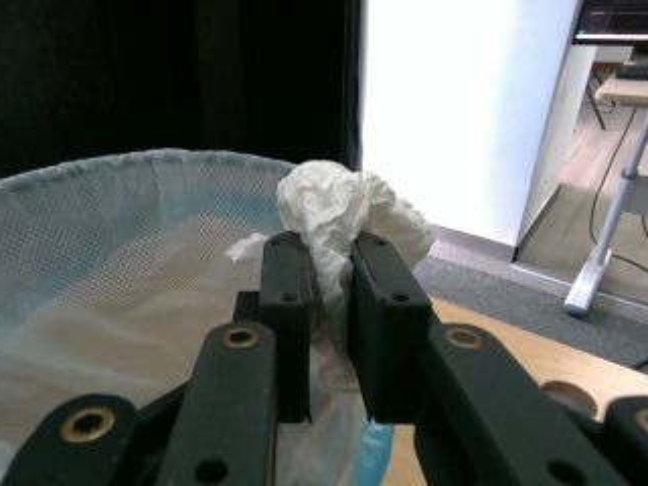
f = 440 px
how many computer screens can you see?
there's one, partly visible in the top right corner.
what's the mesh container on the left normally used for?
it's normally used for holding trash.
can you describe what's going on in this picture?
a dark gripper is pinching a crumpled white tissue beside a mesh bin with a plastic liner. there's a light wooden surface below, and a desk with a screen is partly visible off to the right in what looks like an office.
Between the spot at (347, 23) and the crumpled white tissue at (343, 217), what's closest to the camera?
The crumpled white tissue at (343, 217)
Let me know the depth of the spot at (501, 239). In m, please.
~1.80 metres
